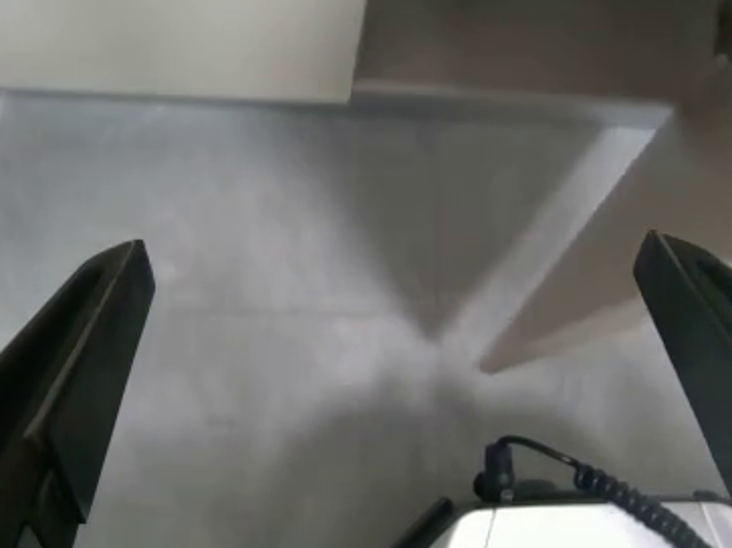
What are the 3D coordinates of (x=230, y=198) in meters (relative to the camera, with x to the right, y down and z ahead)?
(-0.166, -0.092, 0.804)

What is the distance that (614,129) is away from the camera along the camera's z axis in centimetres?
88.3

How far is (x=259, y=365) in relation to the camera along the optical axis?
0.755 metres

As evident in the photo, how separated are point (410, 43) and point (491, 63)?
0.088 m

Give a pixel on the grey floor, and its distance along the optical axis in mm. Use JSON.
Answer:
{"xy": [311, 381], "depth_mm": 756}

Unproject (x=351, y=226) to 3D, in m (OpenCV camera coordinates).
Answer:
(-0.018, -0.057, 0.812)

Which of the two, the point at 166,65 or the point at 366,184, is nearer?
the point at 166,65

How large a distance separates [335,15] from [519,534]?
46.2cm

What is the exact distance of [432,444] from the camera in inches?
29.48

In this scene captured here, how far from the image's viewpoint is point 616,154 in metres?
0.872

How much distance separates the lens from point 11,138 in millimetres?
788

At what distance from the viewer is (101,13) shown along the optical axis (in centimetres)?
57.4

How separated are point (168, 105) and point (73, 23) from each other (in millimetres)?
239

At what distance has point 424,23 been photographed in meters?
0.704

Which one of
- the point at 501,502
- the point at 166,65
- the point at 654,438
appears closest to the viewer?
the point at 501,502

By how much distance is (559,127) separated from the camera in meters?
0.876

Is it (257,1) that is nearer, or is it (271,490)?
(257,1)

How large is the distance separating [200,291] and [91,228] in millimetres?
151
